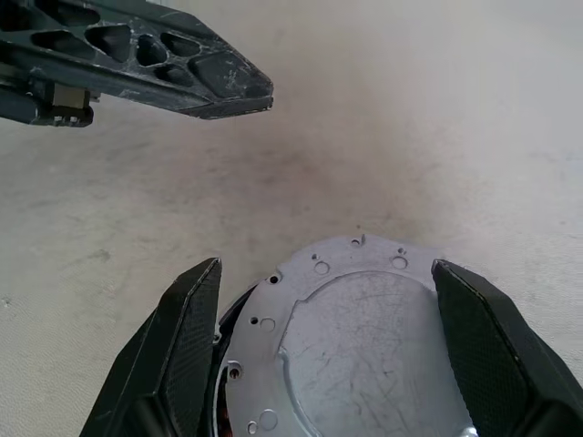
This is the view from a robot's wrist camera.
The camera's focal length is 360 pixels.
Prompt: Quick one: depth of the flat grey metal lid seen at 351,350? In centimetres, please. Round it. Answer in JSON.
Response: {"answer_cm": 9}

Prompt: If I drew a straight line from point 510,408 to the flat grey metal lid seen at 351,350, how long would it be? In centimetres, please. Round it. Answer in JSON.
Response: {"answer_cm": 3}

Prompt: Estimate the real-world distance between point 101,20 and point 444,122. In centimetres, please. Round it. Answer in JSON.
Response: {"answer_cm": 16}

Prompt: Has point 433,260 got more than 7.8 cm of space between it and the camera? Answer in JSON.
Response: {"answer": true}

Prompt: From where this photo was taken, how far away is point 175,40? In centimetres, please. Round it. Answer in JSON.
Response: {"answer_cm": 10}

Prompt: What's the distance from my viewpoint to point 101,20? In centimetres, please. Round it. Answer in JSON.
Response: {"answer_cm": 9}

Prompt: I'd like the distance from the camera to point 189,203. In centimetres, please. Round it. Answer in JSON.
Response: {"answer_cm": 16}

